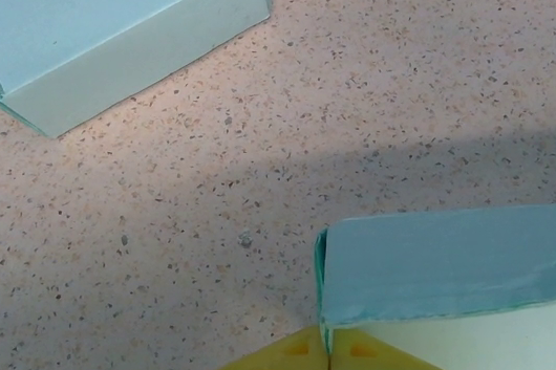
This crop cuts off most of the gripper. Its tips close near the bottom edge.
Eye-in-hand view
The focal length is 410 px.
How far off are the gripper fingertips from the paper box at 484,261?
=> It's 4cm.
